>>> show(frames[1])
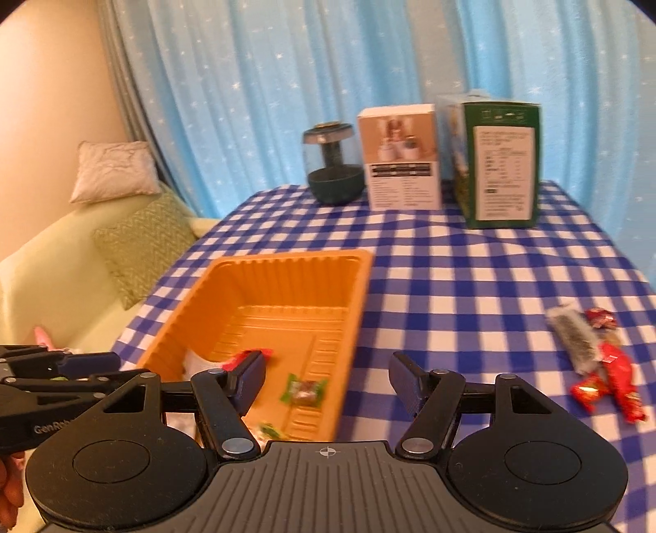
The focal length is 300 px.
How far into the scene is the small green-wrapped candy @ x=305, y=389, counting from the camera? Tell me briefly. The small green-wrapped candy @ x=305, y=389 sits about 26.9 cm away.
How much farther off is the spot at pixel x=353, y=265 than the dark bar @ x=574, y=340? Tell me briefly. by 11.4 cm
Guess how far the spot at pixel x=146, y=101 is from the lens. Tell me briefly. Depth: 105.6 cm.
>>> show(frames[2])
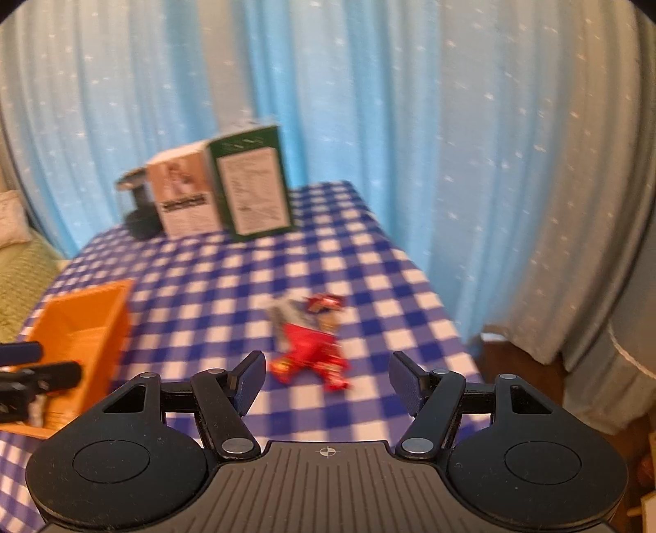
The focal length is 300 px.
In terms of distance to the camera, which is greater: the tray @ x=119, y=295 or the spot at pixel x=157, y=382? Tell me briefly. The tray @ x=119, y=295, I'd say.
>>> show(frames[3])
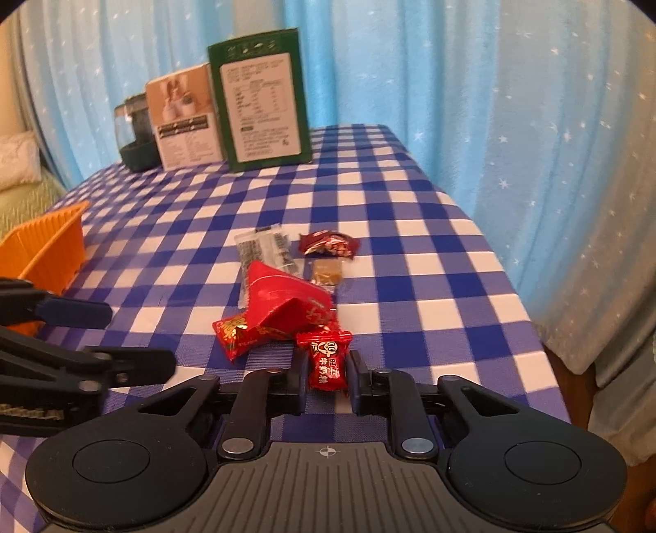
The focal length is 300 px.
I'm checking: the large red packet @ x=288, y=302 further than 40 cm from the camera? No
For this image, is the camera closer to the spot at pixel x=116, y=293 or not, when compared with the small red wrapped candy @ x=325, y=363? No
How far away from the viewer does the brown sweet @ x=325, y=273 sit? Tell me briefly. Close to 22.5 cm.
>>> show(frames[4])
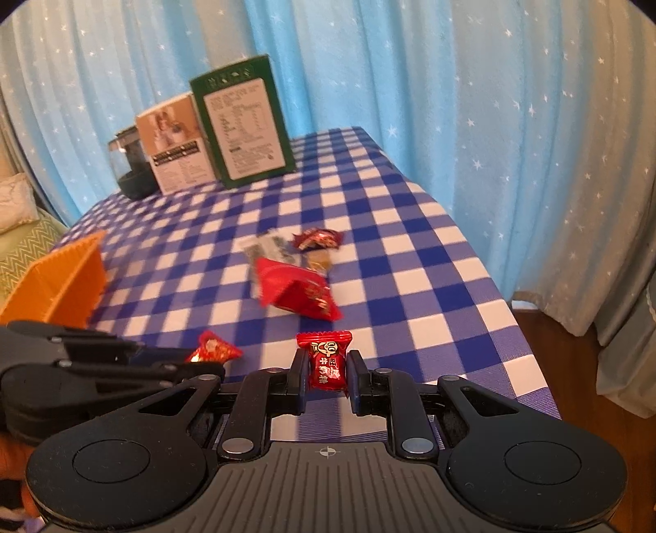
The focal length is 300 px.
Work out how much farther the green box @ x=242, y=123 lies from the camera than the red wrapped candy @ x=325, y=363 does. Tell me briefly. The green box @ x=242, y=123 sits 27.8 cm further back.
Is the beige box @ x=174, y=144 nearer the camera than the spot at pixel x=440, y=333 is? No
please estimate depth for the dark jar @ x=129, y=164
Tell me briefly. Depth: 55.1 cm.
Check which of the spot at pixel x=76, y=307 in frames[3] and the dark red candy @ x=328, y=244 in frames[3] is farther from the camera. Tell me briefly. I'd go with the dark red candy @ x=328, y=244 in frames[3].
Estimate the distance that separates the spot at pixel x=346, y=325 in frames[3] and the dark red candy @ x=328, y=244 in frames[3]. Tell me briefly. My estimate is 7.6 cm.
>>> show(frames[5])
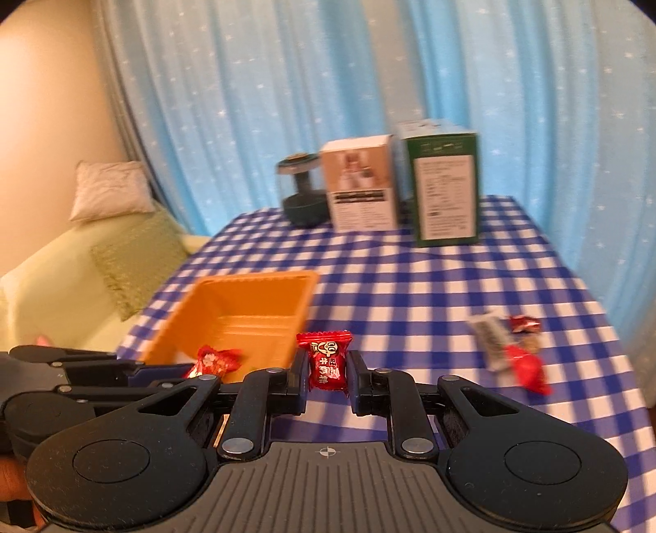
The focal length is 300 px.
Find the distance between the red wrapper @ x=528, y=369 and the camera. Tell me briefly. I'd estimate 25.1 cm.
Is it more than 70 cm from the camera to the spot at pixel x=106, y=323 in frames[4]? No
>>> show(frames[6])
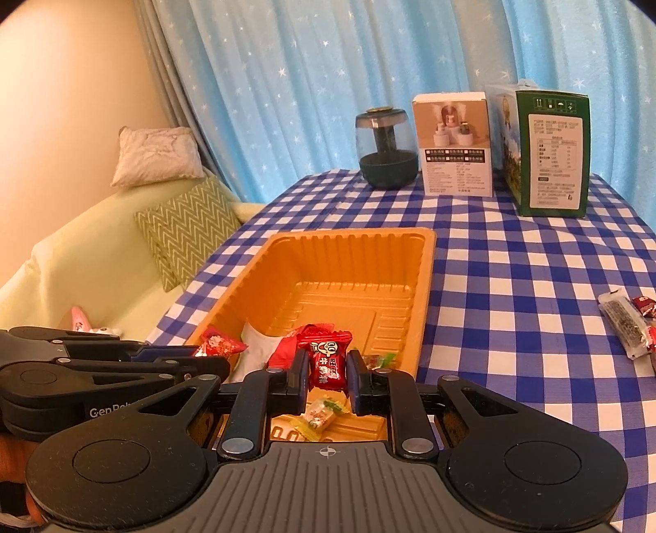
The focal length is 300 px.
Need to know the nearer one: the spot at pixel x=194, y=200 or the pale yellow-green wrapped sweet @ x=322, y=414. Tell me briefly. The pale yellow-green wrapped sweet @ x=322, y=414, it seems.
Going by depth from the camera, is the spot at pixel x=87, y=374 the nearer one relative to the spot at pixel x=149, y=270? Yes
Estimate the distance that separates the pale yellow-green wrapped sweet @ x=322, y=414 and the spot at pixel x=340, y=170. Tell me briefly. My estimate is 67.9 cm.
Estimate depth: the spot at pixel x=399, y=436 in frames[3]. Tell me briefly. 6.0 cm or so.
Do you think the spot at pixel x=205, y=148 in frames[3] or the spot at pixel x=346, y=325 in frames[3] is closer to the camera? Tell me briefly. The spot at pixel x=346, y=325 in frames[3] is closer.
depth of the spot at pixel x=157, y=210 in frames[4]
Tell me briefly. That's 49.8 cm.
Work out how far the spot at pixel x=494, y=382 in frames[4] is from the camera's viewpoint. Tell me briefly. I'd say 17.3 cm.
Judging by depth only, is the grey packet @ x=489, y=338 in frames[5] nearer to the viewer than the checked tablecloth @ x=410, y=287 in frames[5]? Yes
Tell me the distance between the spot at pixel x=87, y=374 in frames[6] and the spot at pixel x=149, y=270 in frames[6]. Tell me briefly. 130.1 cm or so.
